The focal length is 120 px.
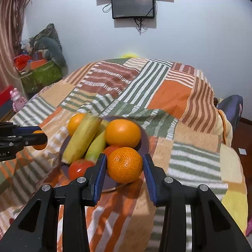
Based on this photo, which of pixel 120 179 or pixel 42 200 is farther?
pixel 120 179

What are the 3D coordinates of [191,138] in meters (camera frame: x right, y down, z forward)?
(0.150, 0.029, 0.244)

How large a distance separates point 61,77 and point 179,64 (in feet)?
5.125

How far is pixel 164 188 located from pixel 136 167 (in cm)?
5.0

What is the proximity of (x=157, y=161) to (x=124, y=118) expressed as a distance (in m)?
0.135

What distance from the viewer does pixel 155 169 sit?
8.9cm

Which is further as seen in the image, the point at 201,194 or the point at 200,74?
the point at 200,74

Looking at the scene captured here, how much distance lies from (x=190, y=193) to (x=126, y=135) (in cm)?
15.2

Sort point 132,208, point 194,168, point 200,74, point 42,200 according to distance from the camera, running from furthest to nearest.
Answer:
point 200,74
point 194,168
point 132,208
point 42,200

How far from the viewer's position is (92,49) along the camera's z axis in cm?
112.6

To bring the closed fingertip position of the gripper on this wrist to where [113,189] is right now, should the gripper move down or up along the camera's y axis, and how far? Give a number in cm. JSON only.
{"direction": "down", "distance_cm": 6.1}

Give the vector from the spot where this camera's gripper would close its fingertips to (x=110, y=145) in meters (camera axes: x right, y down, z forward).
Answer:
(-0.029, -0.002, 0.095)

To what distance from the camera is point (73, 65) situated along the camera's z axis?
1.314 meters

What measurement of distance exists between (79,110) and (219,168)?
0.383 m

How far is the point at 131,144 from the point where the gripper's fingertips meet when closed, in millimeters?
82

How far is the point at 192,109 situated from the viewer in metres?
0.323

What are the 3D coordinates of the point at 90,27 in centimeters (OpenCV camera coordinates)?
(-37.2, -107.4, 93.4)

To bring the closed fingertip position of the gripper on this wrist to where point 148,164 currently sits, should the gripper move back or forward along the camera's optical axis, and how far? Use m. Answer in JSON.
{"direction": "back", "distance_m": 0.030}

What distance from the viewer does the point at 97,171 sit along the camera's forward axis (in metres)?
0.086

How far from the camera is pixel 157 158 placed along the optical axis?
22.0 centimetres

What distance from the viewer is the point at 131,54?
108.1 cm

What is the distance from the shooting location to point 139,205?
159 millimetres

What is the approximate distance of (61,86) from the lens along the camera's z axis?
16.76 inches

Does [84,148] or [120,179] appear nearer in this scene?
[120,179]

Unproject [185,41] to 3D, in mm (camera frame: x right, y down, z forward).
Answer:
(565, -804, 829)

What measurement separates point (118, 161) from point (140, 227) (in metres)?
0.108

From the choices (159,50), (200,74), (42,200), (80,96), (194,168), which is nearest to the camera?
(42,200)
